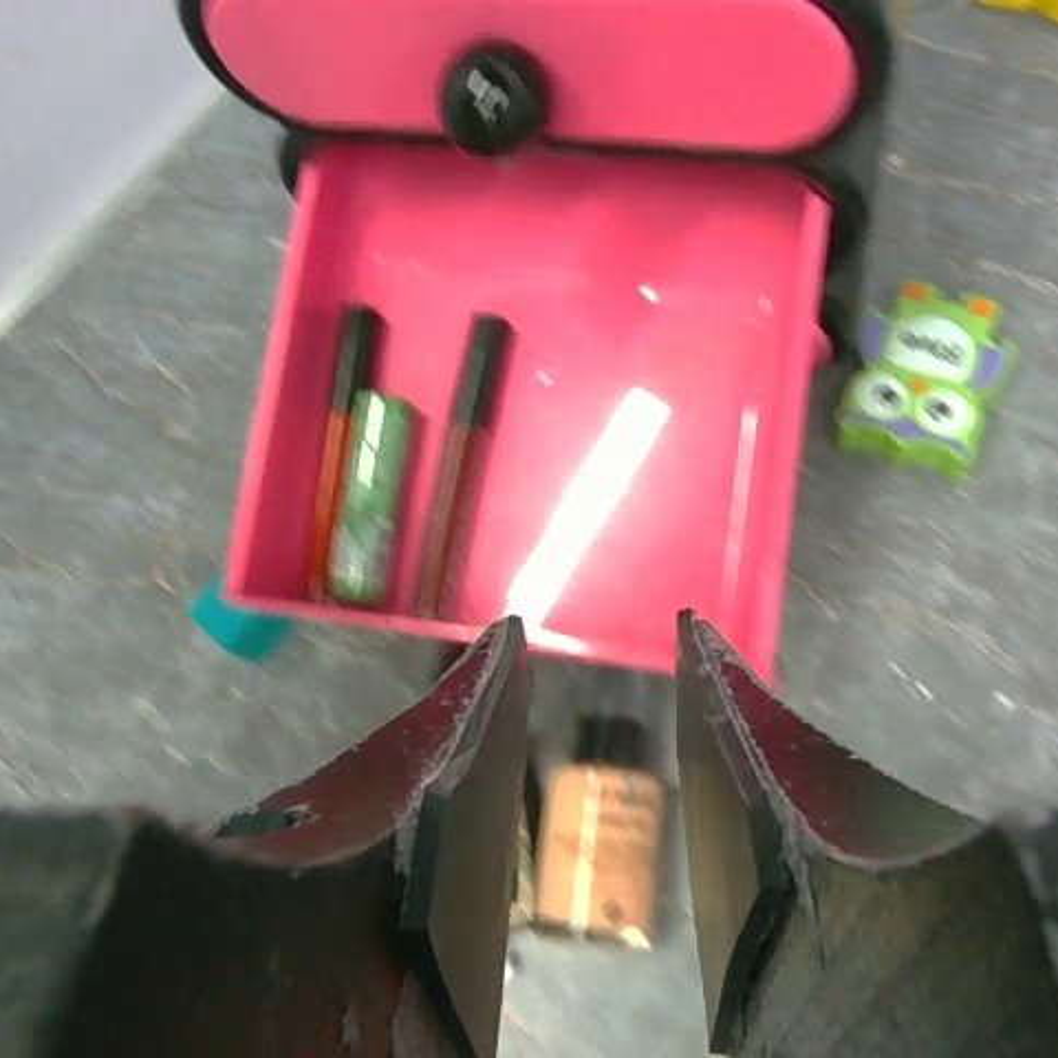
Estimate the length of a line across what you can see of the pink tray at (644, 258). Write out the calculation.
Physical span ≈ 17.2 cm
Edge pixels: (267, 352), (801, 432)
Span in the image = √((801 - 267)² + (432 - 352)²) = 540 px
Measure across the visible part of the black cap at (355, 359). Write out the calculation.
Physical span ≈ 3.7 cm
Edge pixels: (347, 410), (365, 306)
Span in the image = √((365 - 347)² + (410 - 306)²) = 106 px
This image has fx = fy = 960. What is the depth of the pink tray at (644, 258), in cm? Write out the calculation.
Depth = focal length · physical span / span in the image = 960 · 17.2 / 540 = 30.6 cm
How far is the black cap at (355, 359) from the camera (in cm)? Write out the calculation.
Depth = focal length · physical span / span in the image = 960 · 3.7 / 106 = 33.5 cm
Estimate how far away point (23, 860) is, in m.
0.033
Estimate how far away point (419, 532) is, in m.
0.315
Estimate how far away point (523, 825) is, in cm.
31.1
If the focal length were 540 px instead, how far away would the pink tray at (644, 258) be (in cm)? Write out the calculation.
Depth = focal length · physical span / span in the image = 540 · 17.2 / 540 = 17.2 cm
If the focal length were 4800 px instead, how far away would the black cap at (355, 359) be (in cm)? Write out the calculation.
Depth = focal length · physical span / span in the image = 4800 · 3.7 / 106 = 167.5 cm
